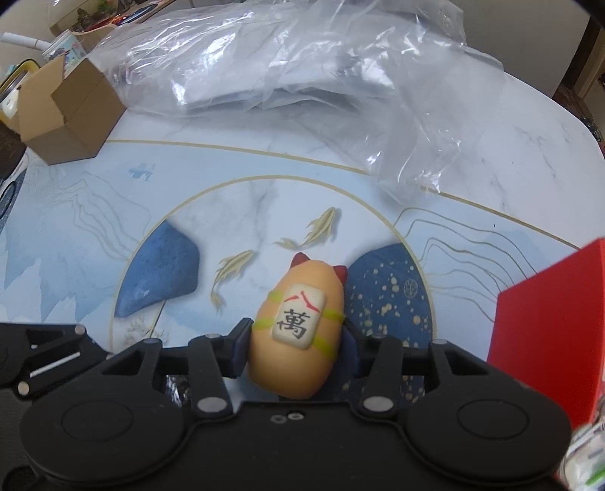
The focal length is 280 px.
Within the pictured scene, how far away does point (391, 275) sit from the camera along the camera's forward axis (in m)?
0.177

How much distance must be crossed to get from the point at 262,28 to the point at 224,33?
0.196 feet

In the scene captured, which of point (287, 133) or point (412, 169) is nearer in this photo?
point (412, 169)

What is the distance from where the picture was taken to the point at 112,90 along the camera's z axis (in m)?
0.237

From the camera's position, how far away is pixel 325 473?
0.124 feet

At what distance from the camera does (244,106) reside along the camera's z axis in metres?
0.221

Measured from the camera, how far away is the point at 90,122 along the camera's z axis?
0.225 m

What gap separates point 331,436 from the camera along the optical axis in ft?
0.156

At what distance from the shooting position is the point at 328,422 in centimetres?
5.2

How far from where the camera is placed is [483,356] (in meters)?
0.152

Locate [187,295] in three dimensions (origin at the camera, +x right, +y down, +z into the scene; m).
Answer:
(-0.080, 0.025, 0.184)

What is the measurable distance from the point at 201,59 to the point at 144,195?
145 mm

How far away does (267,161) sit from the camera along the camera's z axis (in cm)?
21.6

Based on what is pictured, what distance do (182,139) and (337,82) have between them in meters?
0.158

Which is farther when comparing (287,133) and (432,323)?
(287,133)

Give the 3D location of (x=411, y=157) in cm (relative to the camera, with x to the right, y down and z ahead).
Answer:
(6.9, -6.4, 15.6)

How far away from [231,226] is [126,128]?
0.217 meters

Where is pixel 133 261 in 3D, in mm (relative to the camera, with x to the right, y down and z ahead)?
(-136, 2, 196)

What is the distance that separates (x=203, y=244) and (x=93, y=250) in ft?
0.396

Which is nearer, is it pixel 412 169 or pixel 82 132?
pixel 412 169

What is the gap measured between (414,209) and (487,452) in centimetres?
17.9
